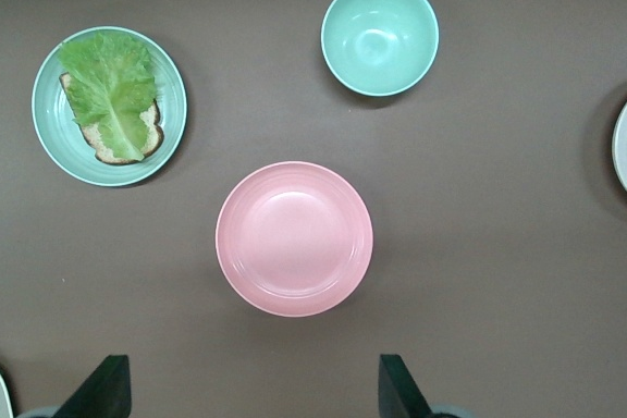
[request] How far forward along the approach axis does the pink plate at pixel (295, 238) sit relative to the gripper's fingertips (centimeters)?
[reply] 38.9
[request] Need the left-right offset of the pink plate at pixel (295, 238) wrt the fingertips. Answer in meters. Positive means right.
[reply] +0.027
